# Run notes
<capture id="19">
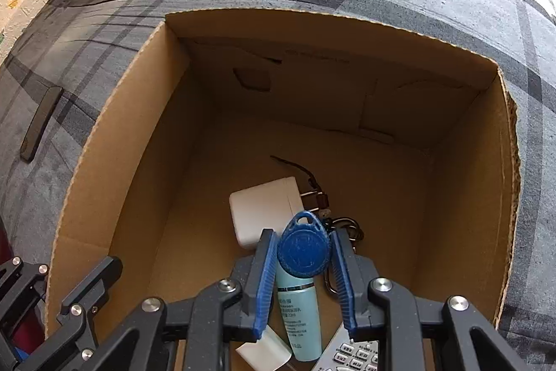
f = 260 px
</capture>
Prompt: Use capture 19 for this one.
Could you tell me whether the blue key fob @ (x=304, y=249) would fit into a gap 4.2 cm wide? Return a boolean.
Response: True

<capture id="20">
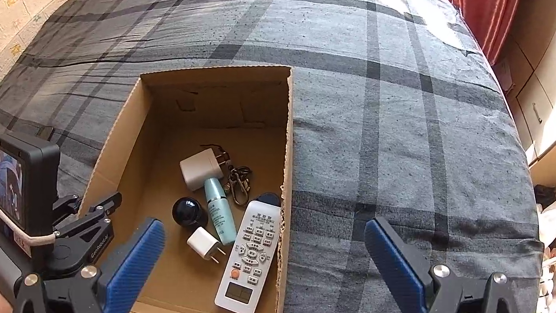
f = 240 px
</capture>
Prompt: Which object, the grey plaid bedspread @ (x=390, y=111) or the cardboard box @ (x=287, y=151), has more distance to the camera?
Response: The grey plaid bedspread

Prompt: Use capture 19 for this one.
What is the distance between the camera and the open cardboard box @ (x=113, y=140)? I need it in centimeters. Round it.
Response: 12 cm

